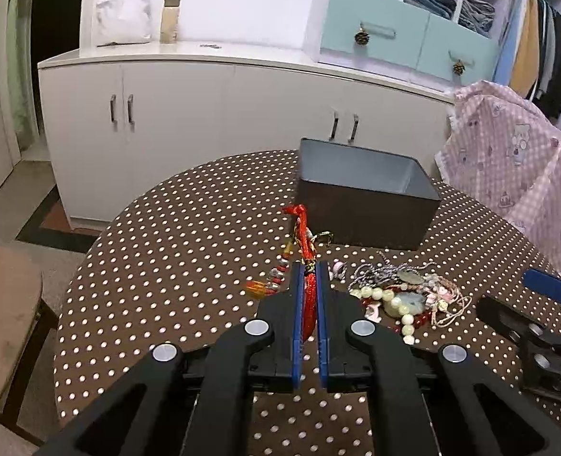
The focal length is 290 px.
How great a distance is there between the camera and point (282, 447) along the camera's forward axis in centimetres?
13.9

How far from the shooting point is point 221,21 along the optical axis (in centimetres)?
101.7

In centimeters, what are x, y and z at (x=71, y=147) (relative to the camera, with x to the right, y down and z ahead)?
(-79.1, -26.8, 87.6)

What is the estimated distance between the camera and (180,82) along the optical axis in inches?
30.76

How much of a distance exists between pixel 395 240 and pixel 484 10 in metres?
1.184

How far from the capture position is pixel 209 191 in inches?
12.74

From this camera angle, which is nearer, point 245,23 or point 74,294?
point 74,294

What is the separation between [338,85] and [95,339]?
87.8 cm

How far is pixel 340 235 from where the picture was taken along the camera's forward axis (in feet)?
0.914

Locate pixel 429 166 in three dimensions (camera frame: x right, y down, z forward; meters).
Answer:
(0.565, -0.228, 1.008)

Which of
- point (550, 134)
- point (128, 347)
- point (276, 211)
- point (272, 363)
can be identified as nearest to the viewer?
point (272, 363)

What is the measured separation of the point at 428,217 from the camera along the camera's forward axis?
0.856ft

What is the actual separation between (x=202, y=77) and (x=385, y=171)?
0.688 meters

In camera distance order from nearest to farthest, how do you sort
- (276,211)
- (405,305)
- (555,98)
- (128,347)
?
(128,347) → (405,305) → (276,211) → (555,98)

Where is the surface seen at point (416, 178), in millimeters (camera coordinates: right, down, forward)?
(153, -54, 306)

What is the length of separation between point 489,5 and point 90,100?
5.066 feet

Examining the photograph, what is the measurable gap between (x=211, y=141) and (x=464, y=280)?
840 mm

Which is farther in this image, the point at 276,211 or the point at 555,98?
the point at 555,98

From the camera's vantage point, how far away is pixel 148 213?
0.922 ft

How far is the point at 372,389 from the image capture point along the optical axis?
2.49 inches

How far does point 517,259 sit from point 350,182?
246 mm

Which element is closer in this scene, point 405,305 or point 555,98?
point 405,305

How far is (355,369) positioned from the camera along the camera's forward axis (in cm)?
6.7
